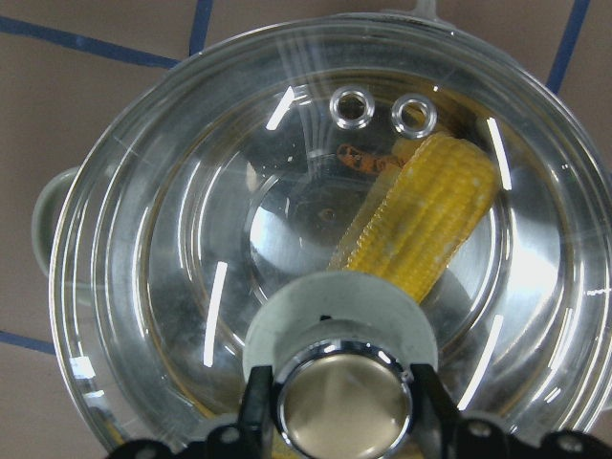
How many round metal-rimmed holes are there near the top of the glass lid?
There are two metal-rimmed holes.

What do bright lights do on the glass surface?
They leave bright white streaks of glare.

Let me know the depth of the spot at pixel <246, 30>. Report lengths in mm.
300

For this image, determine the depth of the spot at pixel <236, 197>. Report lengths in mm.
234

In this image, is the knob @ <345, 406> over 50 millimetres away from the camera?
Yes

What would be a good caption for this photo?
A gripper reaches for the lid of a pot with yellow corn inside.

